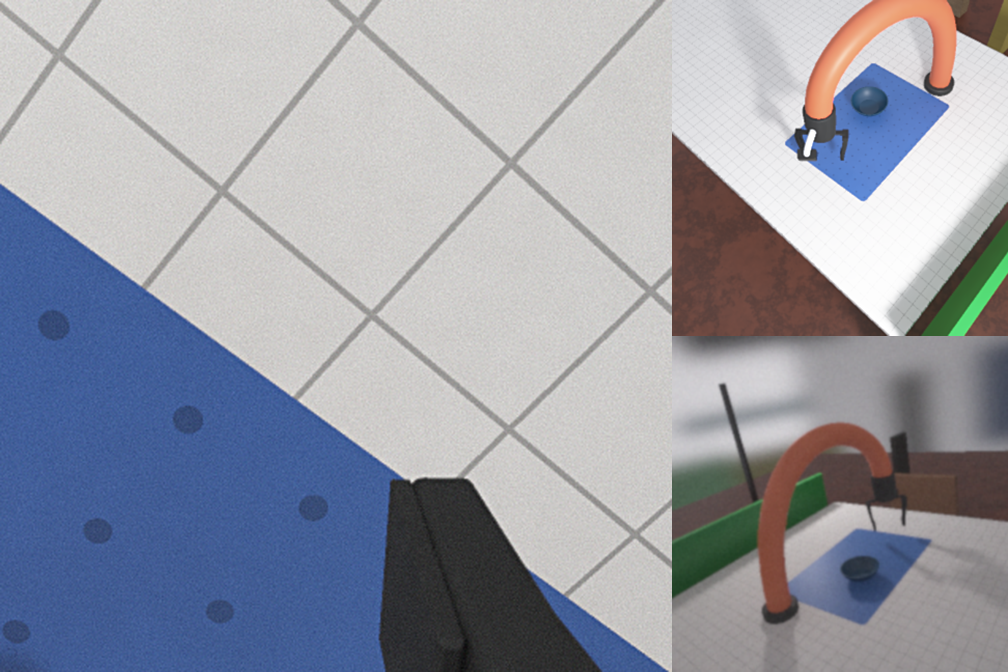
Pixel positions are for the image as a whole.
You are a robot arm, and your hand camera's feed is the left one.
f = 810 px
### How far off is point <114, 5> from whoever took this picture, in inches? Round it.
4

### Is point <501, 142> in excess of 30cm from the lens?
No.

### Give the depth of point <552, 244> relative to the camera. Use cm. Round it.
13

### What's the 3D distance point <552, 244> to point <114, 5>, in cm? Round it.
7

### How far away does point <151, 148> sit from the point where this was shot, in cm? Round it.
12

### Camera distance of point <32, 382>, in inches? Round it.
5

